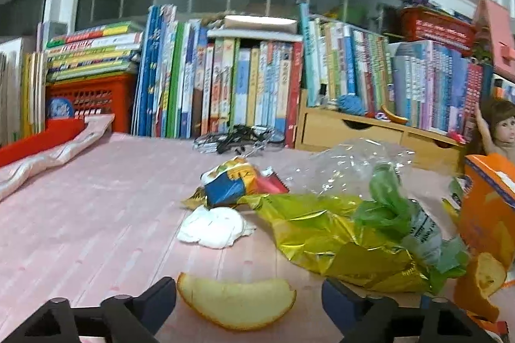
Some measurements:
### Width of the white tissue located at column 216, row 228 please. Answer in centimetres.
roughly 3.4 centimetres

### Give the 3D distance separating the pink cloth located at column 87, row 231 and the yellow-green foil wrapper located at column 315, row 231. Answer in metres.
About 0.195 metres.

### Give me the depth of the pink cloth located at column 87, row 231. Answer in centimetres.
Somewhere near 23.6 centimetres.

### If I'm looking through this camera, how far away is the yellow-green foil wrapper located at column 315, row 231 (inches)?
About 8.4 inches from the camera.

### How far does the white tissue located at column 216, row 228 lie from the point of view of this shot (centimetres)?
23.1 centimetres from the camera.

